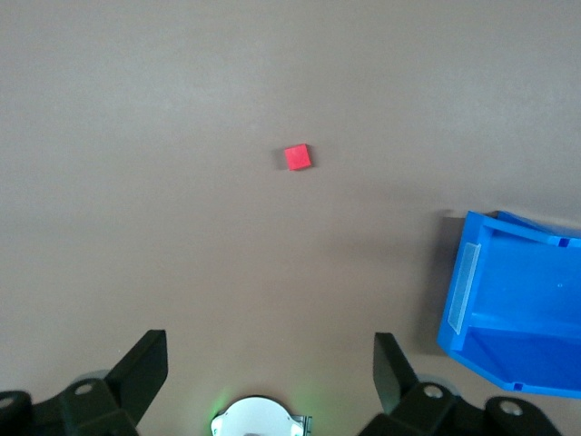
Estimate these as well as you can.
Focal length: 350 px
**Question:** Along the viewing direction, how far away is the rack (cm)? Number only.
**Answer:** no rack visible

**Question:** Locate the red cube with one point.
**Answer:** 296,158

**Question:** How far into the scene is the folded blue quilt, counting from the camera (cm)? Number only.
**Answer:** not visible

